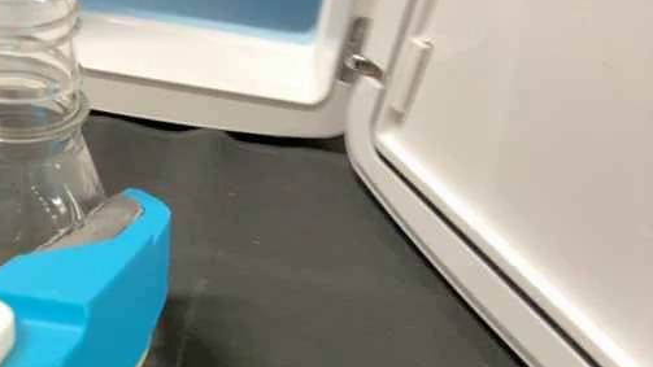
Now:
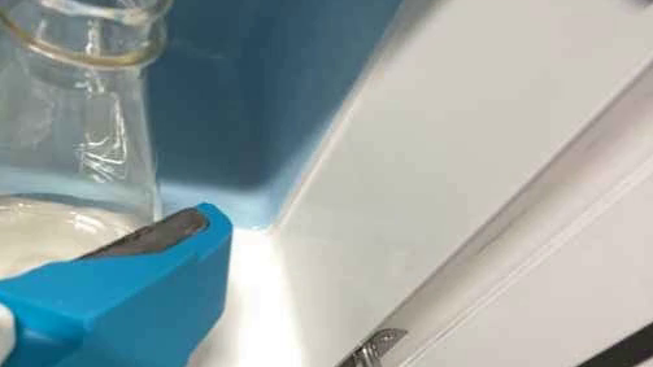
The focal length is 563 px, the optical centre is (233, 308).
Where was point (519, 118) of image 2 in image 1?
out of view
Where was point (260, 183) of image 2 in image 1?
[308, 21]
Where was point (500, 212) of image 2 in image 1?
out of view
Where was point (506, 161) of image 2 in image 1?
out of view
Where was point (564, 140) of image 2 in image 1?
out of view
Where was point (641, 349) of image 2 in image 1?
out of view
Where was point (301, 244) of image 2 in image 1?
[325, 27]
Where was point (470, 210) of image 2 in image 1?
out of view
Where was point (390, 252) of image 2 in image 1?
out of view
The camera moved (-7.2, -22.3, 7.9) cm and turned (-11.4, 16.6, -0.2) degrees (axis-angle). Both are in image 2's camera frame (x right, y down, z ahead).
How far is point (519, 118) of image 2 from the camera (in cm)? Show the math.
In image 1: out of view, so can't triangulate
Depth by eye ≈ 14.3 cm
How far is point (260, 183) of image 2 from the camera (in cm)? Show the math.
In image 1: (308, 21)
Lens distortion: small
Without the rotation = (308, 21) rotated by (11.4, -16.6, 0.2) degrees = (144, -140)
Disparity in y = -140 − 183 = -323 px
Pixels from centre = -140 − 308 = -448 px
Depth = (focal length × move down − pixels from centre × move ahead) / disparity = (563 × (-22.3) − (-448) × 7.9) / (-323) = (-12554.9 − (-3539.2)) / (-323) = -9015.7 / (-323) = 27.9 cm
